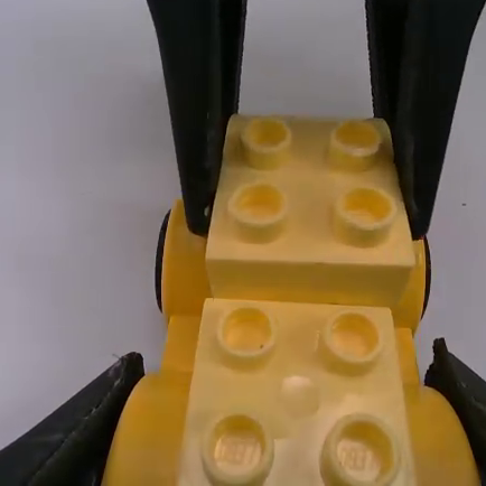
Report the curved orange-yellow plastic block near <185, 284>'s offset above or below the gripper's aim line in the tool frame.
Up: 0.021m.
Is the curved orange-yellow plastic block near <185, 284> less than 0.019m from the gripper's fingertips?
No.
